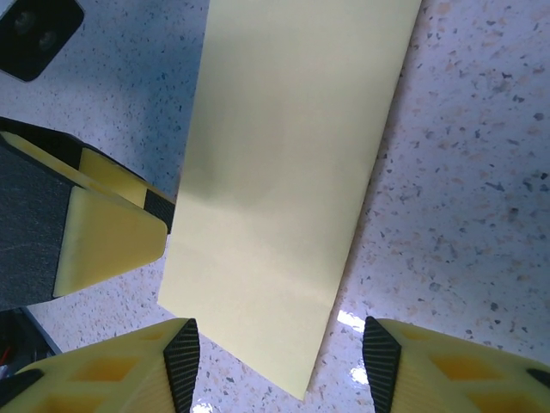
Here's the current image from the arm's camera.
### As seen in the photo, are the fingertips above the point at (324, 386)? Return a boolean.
True.

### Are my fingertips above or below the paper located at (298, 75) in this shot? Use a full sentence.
In the shot, the fingertips are below the paper located at (298, 75).

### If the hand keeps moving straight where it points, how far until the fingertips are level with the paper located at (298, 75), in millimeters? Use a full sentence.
Only counting the approach direction, the paper located at (298, 75) is forward of the fingertip plane by 92 millimeters.

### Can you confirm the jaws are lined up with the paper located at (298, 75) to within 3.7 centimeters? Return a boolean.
False

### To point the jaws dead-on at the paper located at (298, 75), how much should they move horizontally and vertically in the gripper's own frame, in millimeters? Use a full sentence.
To line the gripper up with the paper located at (298, 75) in its own frame, it should move 8 millimeters right and 60 millimeters up.

